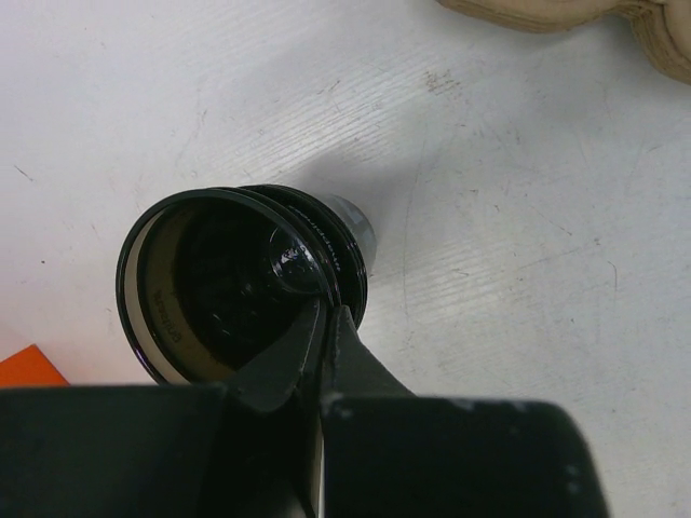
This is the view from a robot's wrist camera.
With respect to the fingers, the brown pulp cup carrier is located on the right.
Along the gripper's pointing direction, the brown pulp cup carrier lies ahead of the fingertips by 4 inches.
